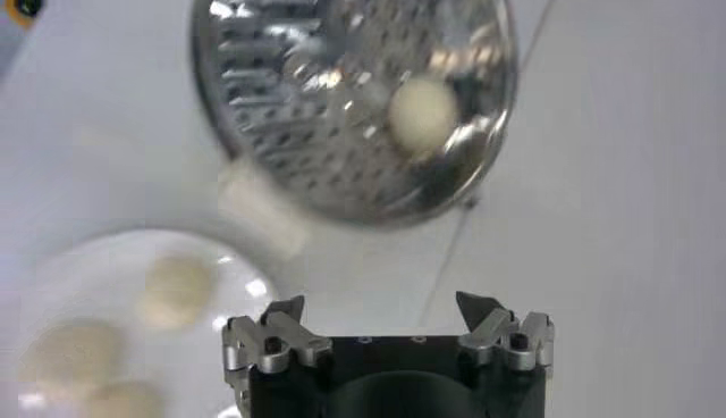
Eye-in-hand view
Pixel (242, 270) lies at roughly 47 centimeters from the camera.
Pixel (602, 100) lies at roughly 74 centimeters from the camera.
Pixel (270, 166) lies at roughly 34 centimeters from the camera.
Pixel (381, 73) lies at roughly 38 centimeters from the camera.
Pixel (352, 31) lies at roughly 36 centimeters from the camera.
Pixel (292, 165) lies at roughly 35 centimeters from the camera.
